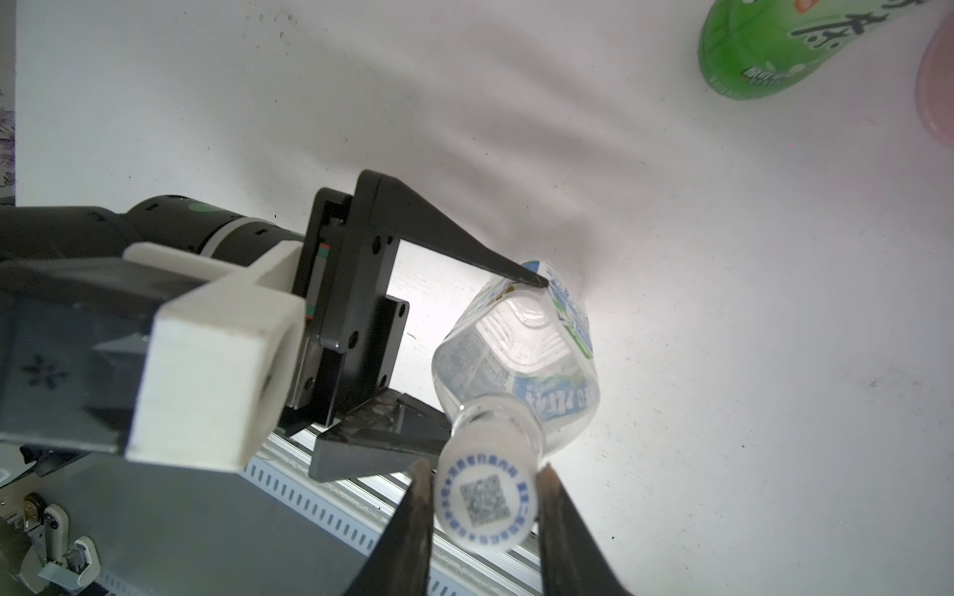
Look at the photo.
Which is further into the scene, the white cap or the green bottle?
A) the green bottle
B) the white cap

A

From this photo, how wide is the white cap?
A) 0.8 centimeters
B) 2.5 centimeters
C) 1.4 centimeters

B

